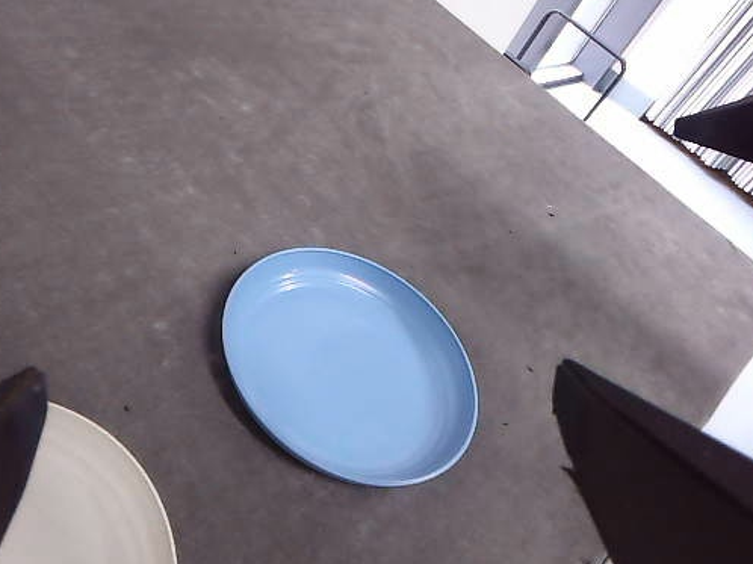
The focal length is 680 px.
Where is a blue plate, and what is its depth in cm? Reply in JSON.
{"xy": [351, 362], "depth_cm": 51.0}
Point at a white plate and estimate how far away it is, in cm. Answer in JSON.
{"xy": [112, 520], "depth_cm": 37.0}
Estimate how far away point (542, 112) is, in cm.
99.7
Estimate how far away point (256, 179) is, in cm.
63.8
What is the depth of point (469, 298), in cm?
63.2
